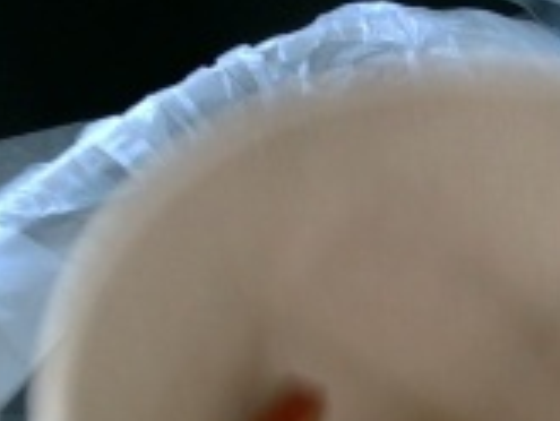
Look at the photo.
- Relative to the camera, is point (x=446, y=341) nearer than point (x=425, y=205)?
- No
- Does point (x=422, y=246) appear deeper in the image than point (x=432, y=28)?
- No
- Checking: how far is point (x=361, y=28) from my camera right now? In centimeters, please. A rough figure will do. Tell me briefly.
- Maybe 22 cm.
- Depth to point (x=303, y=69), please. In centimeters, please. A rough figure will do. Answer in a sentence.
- The depth is 22 cm.
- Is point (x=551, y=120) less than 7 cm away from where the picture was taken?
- No
